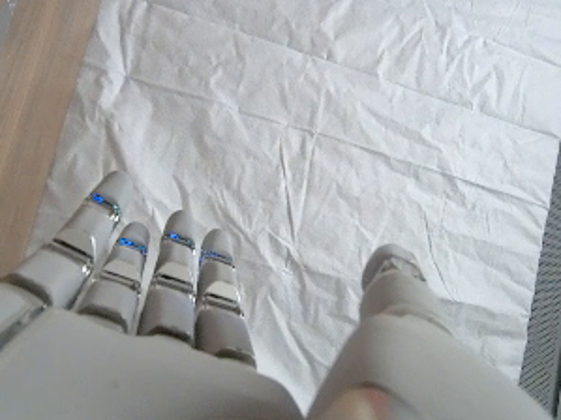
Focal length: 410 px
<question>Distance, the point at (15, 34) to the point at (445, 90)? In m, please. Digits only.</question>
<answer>0.669</answer>
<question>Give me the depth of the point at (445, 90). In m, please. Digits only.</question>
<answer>0.770</answer>
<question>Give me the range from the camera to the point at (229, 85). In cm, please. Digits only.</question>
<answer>63.7</answer>
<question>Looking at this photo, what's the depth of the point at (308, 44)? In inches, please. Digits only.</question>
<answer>27.1</answer>
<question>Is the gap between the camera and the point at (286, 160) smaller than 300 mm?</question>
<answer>No.</answer>
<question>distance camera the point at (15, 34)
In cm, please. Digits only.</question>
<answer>32.3</answer>
